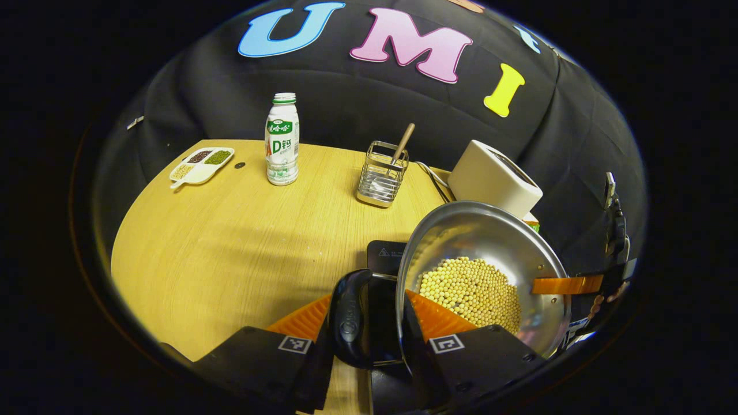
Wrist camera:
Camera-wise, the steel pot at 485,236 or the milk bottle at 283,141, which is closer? Comparing the steel pot at 485,236 with the milk bottle at 283,141, the nearer to the camera is the steel pot.
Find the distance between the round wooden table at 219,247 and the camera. The depth of the round wooden table at 219,247 is 20.4 cm.
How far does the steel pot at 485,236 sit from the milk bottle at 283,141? A straight line from the milk bottle at 283,141 to the steel pot at 485,236 would be 36.7 cm long.
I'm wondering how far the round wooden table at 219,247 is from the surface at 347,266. The real-world distance between the surface at 347,266 and the round wooden table at 219,247 is approximately 20.0 cm.
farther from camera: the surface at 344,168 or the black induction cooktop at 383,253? Given the surface at 344,168 and the black induction cooktop at 383,253, the farther one from the lens is the surface at 344,168.
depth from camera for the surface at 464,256 In camera coordinates, the surface at 464,256 has a depth of 23.7 cm.
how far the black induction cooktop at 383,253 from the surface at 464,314 The 3D distance between the black induction cooktop at 383,253 and the surface at 464,314 comes to 13.8 cm.
